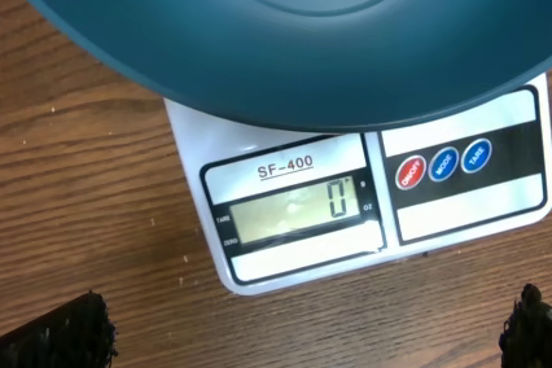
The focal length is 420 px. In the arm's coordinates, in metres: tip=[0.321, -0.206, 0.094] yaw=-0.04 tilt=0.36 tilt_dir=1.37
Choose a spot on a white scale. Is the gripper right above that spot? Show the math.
White scale: at (323, 204)
Going straight down, the gripper lands at: (303, 230)
Error right in the image ≈ 0.008 m
Error up in the image ≈ 0.012 m
Image right, in the arm's axes = (cos(yaw), sin(yaw)) = (cos(-0.04), sin(-0.04)) = (0.999, -0.040)
Image up, in the arm's axes = (-sin(yaw), cos(yaw)) = (0.040, 0.999)
Move = error right · image right + error up · image up = 0.008 · (0.999, -0.040) + 0.012 · (0.040, 0.999) = (0.008, 0.012) m
Goal = tip + move = (0.321, -0.206) + (0.008, 0.012) = (0.329, -0.194) m
Distance to move = √(0.008² + 0.012²) = 0.014 m
Lined up (within 0.02 m)? 0.014 < 0.02, so yes
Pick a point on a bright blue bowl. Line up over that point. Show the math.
Bright blue bowl: at (297, 33)
Going straight down, the gripper lands at: (303, 230)
Error right in the image ≈ -0.004 m
Error up in the image ≈ 0.076 m
Image right, in the arm's axes = (cos(yaw), sin(yaw)) = (cos(-0.04), sin(-0.04)) = (0.999, -0.040)
Image up, in the arm's axes = (-sin(yaw), cos(yaw)) = (0.040, 0.999)
Move = error right · image right + error up · image up = -0.004 · (0.999, -0.040) + 0.076 · (0.040, 0.999) = (-0.001, 0.076) m
Goal = tip + move = (0.321, -0.206) + (-0.001, 0.076) = (0.320, -0.130) m
Distance to move = √((-0.001)² + 0.076²) = 0.076 m
Already lined up (within 0.02 m)? 0.076 ≥ 0.02, so no
